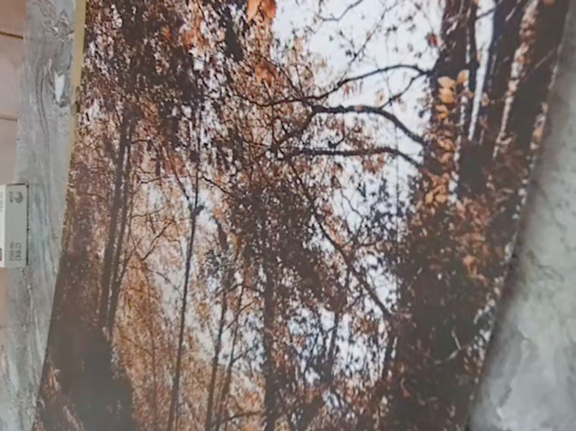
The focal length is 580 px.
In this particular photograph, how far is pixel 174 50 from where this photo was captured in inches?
9.88

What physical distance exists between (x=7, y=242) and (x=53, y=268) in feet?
0.232

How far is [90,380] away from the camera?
1.057 feet

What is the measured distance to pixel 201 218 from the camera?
0.751 ft

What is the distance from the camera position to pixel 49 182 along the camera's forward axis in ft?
1.340

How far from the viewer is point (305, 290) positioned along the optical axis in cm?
17.6

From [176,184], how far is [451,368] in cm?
15.1

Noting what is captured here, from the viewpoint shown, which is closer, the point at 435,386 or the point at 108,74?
the point at 435,386

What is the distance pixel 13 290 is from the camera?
0.481 meters

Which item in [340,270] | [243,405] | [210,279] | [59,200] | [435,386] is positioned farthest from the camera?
[59,200]

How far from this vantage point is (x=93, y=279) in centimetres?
32.4

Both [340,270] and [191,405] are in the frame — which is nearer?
[340,270]

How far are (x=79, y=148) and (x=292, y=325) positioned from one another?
8.48 inches

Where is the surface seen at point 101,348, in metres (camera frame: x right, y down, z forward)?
(-0.093, 0.064, 0.312)

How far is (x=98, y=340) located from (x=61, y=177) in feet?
0.387

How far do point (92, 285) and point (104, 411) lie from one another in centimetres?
6.2

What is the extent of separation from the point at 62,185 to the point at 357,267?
0.281 metres

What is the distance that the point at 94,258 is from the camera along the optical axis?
324mm

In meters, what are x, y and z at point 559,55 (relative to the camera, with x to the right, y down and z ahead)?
(0.052, -0.029, 0.105)

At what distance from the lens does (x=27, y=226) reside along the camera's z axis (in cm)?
44.9

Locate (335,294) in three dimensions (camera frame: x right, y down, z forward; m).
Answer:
(0.014, 0.021, 0.164)

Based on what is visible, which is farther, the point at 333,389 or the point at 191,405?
the point at 191,405

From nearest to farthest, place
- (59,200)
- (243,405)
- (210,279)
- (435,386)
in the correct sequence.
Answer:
(435,386) → (243,405) → (210,279) → (59,200)
